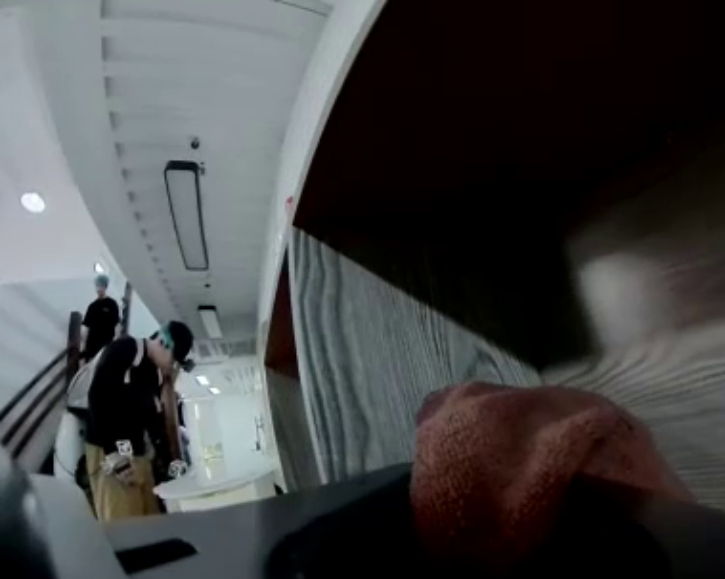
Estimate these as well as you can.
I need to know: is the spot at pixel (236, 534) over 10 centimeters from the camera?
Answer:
Nope
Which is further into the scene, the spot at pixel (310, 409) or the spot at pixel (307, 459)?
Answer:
the spot at pixel (307, 459)
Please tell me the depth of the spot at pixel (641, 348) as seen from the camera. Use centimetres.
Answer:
Estimated at 9.1 centimeters.
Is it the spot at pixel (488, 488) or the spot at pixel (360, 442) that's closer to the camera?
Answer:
That would be the spot at pixel (488, 488).
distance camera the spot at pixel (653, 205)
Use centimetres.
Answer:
Its depth is about 8.8 centimeters.
